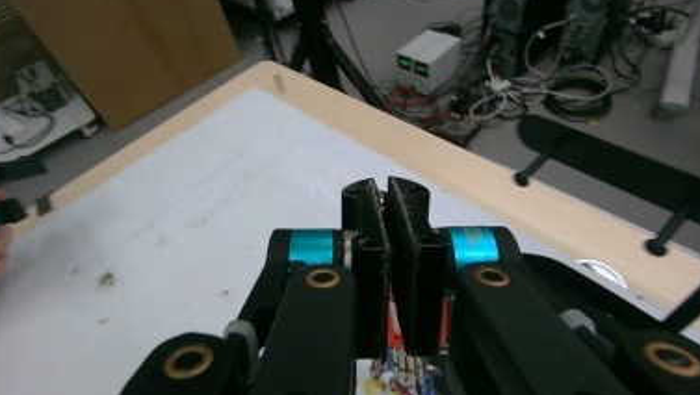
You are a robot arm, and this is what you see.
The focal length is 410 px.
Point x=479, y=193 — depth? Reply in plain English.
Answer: About 1.5 ft from the camera.
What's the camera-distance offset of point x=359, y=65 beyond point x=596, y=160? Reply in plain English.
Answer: 5.5 ft.
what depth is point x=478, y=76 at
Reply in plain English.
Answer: The depth is 5.4 ft.
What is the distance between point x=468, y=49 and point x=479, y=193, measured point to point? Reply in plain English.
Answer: Somewhere around 4.8 ft.
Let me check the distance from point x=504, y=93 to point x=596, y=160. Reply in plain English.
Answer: Straight line: 4.8 ft.
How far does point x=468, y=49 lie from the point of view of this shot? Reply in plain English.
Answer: 5.7 ft, roughly.
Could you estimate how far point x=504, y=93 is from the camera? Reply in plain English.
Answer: The camera is 5.1 ft from point x=504, y=93.
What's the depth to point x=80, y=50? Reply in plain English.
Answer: Close to 5.2 ft.
